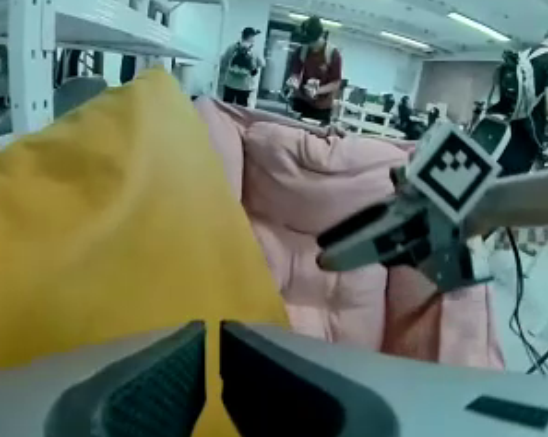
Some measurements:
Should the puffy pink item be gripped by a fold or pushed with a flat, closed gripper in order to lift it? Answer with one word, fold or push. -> Fold
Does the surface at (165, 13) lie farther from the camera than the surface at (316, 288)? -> yes
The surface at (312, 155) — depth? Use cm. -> It's about 54.8 cm away.
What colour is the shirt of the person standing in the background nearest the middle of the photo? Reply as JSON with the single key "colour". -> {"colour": "red"}
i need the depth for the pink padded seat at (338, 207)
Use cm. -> It's roughly 56.5 cm from the lens.
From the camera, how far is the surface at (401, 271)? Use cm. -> 55.5 cm or so.
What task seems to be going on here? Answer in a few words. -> Handling soft fabric items
